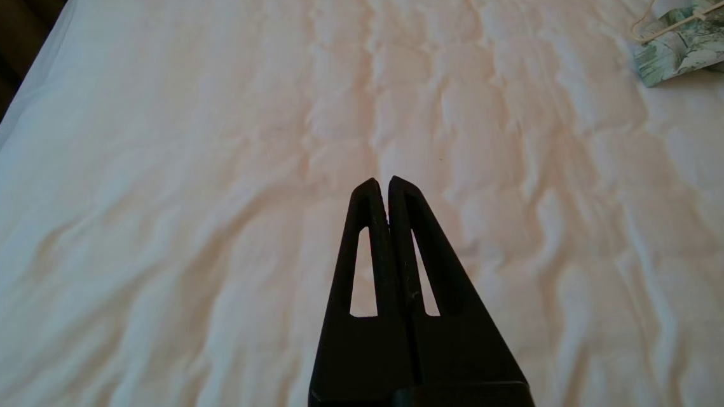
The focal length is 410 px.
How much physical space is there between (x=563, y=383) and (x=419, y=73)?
30.8 cm

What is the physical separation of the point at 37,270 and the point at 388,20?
1.394 feet

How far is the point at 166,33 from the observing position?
0.471 meters

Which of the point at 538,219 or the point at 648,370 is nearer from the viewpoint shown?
the point at 648,370

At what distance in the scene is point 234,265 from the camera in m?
0.311

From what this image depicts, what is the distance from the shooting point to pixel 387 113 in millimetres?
397

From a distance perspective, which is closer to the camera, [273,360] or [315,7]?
[273,360]

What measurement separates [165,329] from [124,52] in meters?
0.341

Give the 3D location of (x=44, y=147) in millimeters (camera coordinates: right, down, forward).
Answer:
(-311, -55, 383)

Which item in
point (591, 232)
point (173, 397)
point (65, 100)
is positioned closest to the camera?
point (173, 397)

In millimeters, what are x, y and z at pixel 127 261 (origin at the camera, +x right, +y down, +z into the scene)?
(-186, 46, 313)

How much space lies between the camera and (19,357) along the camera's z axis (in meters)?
0.276

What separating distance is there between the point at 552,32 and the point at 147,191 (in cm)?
44.6

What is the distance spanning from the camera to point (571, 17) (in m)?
0.461

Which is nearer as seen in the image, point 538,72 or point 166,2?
point 538,72

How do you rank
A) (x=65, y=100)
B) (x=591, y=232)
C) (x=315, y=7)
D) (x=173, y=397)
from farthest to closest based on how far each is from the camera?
(x=315, y=7)
(x=65, y=100)
(x=591, y=232)
(x=173, y=397)

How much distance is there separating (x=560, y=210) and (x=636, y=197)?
0.066 m

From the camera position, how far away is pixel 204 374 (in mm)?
269

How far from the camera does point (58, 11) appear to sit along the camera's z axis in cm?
118.2

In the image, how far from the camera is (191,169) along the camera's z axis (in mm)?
364

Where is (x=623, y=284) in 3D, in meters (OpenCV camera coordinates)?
(0.188, 0.058, 0.298)

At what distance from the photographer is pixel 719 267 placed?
30.3 cm

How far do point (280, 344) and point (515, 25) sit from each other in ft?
1.361
